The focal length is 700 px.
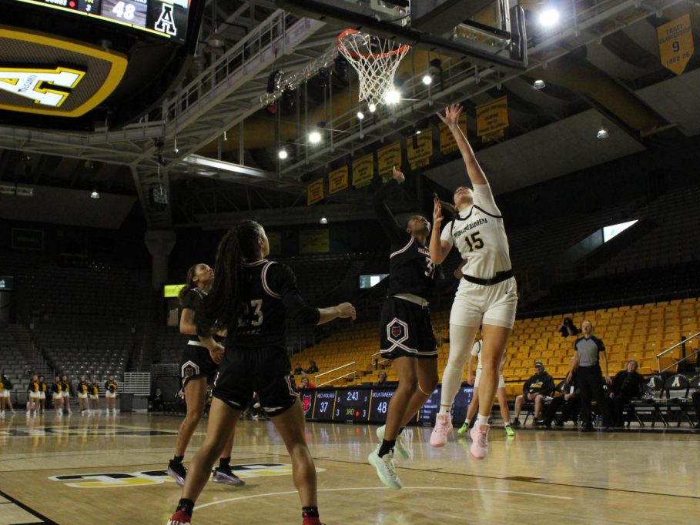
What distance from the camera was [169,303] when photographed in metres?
32.9

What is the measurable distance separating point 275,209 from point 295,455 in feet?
99.5

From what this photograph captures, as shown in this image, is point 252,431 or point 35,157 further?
point 35,157

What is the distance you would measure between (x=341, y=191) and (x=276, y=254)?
406 inches

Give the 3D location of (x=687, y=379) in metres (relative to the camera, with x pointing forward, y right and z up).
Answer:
(12.60, 5.87, -2.04)

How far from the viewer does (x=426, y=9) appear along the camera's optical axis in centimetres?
608

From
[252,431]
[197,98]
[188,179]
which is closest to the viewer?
[252,431]

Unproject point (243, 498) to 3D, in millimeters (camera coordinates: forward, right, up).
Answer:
(4702, -719, -1597)

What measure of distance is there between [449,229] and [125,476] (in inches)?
134

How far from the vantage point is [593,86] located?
20.4 meters

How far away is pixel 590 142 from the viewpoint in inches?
972

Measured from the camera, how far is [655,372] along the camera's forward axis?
15.0 metres

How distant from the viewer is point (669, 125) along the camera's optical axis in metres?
22.8

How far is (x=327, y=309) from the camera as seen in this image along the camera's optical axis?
142 inches

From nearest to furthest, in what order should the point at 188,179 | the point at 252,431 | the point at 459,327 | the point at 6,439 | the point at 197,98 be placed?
the point at 459,327, the point at 6,439, the point at 252,431, the point at 197,98, the point at 188,179

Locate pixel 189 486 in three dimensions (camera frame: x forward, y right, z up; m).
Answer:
(3.30, -0.77, -1.07)

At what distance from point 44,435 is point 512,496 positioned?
9.79 meters

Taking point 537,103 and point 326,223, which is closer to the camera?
point 537,103

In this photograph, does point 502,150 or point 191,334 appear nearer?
point 191,334

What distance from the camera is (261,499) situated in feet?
15.2

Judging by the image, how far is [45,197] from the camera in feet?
105

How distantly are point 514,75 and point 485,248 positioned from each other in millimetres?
12912

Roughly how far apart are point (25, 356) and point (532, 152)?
22459mm
